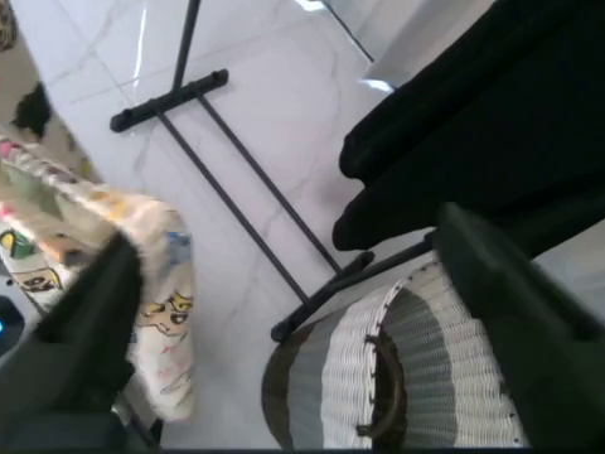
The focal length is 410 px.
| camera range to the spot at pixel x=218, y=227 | 43.4in |
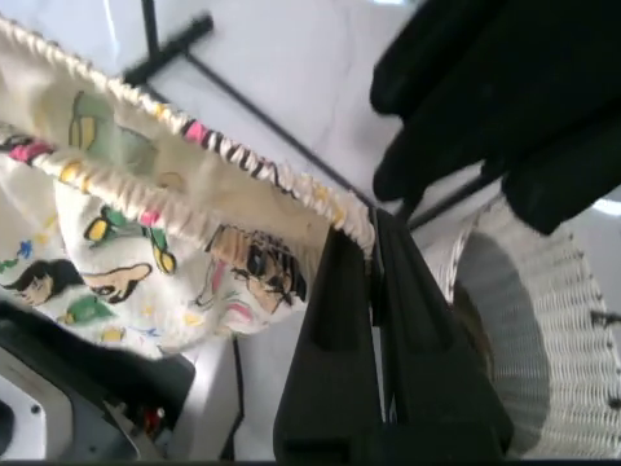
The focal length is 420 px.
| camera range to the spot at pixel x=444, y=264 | 22.9in |
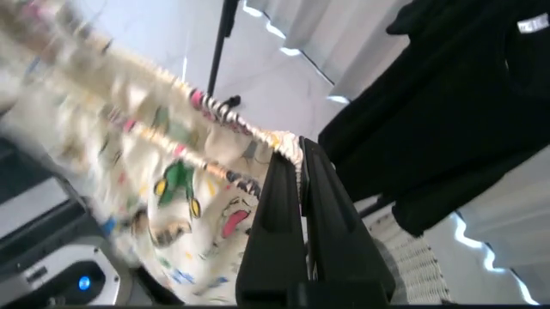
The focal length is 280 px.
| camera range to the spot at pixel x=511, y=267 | 50.2in |
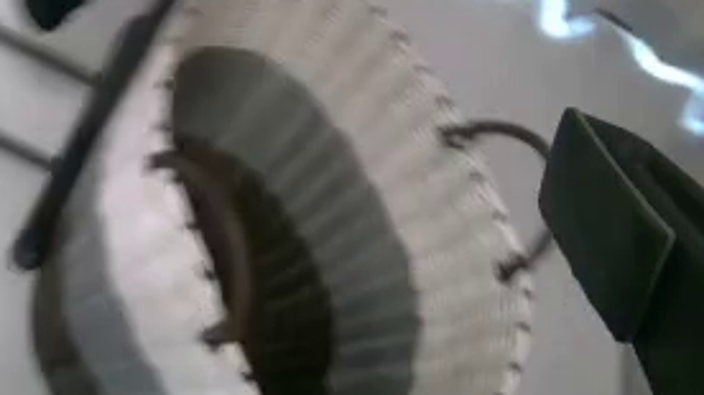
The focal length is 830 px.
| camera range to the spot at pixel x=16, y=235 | 38.1in |
